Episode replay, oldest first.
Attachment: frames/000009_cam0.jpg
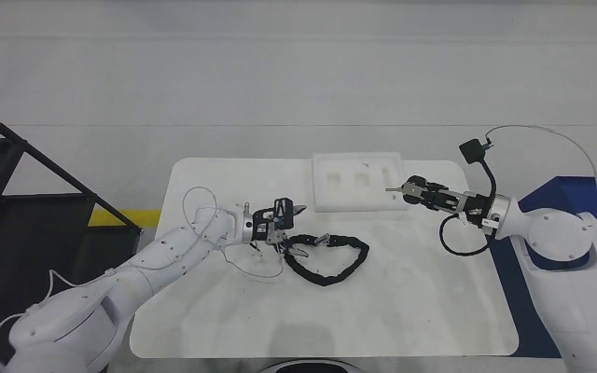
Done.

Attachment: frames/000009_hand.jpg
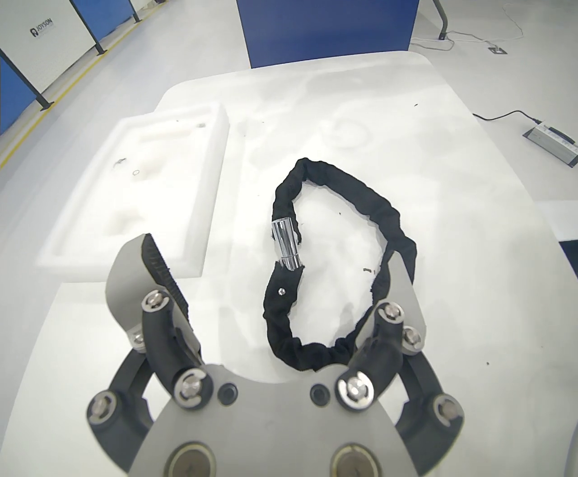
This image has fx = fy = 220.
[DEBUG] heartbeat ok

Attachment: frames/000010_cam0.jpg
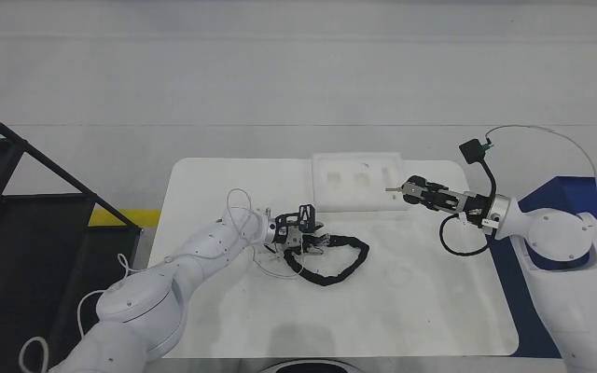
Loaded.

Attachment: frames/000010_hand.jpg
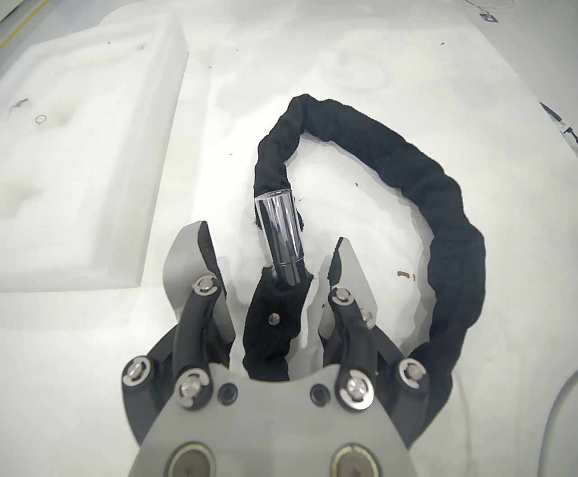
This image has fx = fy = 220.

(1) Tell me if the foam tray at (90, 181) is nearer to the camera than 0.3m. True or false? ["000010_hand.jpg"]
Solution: true
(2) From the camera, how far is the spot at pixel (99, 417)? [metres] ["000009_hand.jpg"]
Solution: 0.062
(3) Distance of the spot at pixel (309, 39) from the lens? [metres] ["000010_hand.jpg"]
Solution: 0.258
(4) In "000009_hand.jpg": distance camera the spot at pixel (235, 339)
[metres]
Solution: 0.204
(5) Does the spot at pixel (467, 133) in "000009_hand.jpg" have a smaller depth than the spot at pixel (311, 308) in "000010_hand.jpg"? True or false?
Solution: false
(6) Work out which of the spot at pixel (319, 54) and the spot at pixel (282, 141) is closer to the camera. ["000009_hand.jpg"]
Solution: spot at pixel (282, 141)
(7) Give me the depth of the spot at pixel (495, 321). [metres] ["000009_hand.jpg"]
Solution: 0.178
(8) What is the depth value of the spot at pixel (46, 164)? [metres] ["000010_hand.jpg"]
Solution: 0.154
